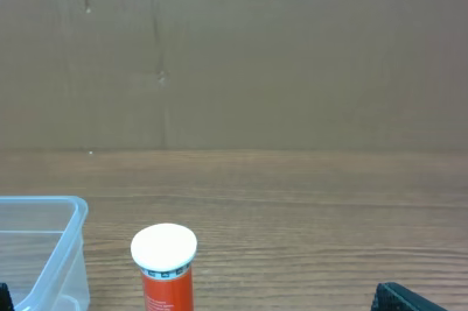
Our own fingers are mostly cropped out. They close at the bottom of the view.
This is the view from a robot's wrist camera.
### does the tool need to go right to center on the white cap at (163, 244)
no

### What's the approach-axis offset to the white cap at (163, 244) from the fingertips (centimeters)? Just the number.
9.2

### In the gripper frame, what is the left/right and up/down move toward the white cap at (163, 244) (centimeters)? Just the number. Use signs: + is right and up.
[-1.2, -4.8]

